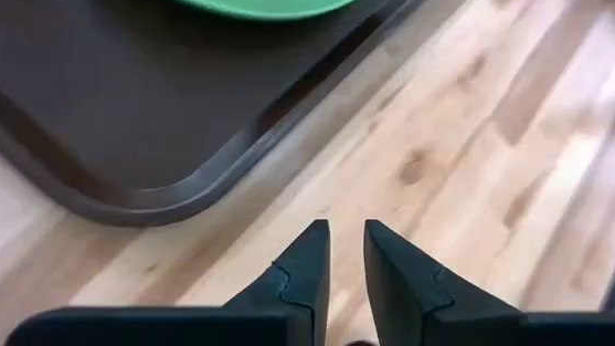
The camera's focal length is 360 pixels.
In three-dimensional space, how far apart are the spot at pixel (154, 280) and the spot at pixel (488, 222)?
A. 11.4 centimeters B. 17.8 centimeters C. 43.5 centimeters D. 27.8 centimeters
D.

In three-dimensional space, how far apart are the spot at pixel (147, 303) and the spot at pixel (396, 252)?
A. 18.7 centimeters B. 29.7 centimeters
A.

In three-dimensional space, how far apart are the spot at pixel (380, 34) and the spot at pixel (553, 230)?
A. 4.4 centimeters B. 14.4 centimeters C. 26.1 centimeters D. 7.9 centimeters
C.

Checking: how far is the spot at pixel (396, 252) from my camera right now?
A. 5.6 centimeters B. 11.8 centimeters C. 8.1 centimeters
C.

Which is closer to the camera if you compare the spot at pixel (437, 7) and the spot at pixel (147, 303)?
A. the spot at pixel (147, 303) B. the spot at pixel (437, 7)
A.

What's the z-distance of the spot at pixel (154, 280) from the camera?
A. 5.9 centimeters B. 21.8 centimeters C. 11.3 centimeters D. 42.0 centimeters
B.

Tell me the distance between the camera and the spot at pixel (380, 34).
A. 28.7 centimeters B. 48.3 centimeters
A.

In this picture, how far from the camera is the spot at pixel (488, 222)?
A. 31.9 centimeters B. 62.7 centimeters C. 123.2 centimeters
A.

